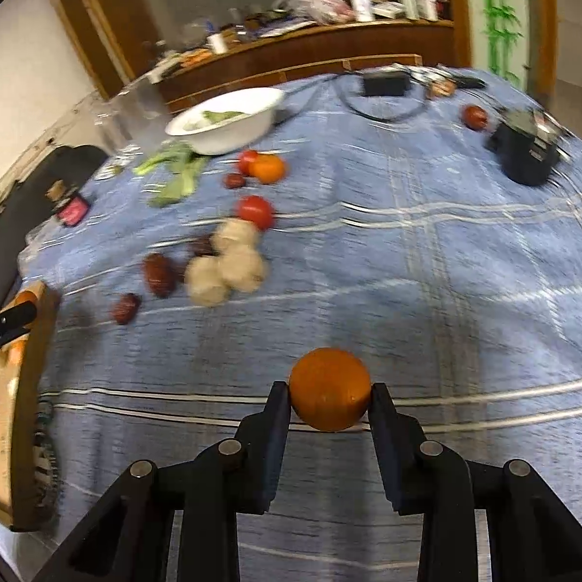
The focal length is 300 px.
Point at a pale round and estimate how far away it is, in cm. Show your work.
Location: (242, 267)
Endpoints: (226, 282), (260, 256)
Apparent size = sqrt((260 - 226)^2 + (282 - 256)^2) = 43 px
Real size: about 2.9 cm
Distance = focal length * real size / apparent size = 300 * 2.9 / 43 = 20.2 cm
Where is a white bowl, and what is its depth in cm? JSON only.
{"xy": [210, 139], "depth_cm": 28.8}
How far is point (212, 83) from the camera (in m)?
0.736
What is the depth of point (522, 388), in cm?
13.3
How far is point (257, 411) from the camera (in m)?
0.162
